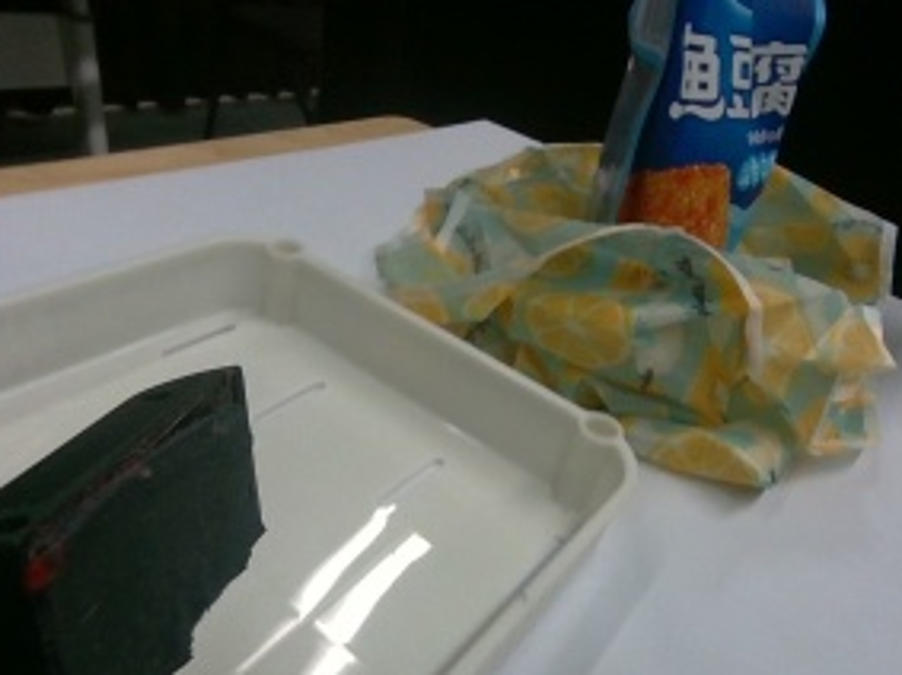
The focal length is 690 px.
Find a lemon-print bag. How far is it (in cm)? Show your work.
Location: (715, 345)
Opposite edges: (381, 251), (887, 352)
Size in the image = sqrt((887 - 381)^2 + (352 - 251)^2) = 516 px
Real size ≈ 21.9 cm
Depth = focal length * real size / size in the image = 690 * 21.9 / 516 = 29.3 cm
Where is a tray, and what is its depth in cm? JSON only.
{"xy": [447, 482], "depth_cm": 26.1}
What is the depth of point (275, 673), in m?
0.188
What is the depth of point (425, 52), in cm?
147.2
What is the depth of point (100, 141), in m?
1.603
